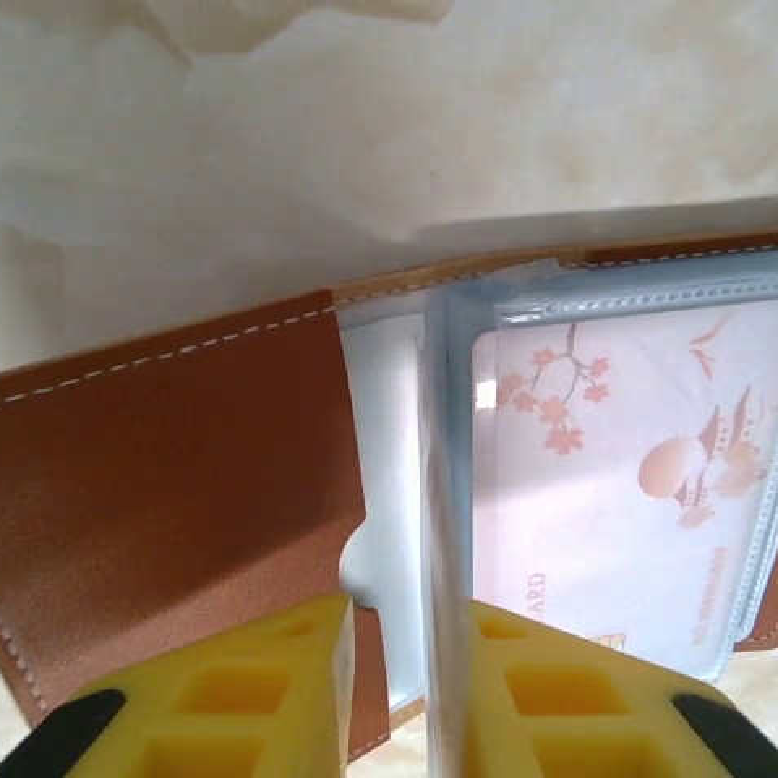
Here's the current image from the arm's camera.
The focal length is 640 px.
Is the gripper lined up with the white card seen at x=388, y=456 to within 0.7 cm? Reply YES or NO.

NO

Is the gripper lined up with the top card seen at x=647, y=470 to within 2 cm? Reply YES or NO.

NO

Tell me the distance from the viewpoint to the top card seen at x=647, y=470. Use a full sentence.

As far as I can tell, the top card seen at x=647, y=470 is 10.8 cm from the camera.

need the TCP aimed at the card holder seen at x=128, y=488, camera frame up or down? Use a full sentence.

Aiming the end effector at the card holder seen at x=128, y=488 requires, in the camera image, a move up.

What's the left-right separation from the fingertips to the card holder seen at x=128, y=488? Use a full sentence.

The left-right offset of the card holder seen at x=128, y=488 with respect to the end effector is 3.4 cm left.

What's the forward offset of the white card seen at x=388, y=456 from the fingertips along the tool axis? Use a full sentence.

The remaining forward travel before the fingers are even with the white card seen at x=388, y=456 is 2.0 cm.

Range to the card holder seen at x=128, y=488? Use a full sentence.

The range from the camera to the card holder seen at x=128, y=488 is 8.0 cm.

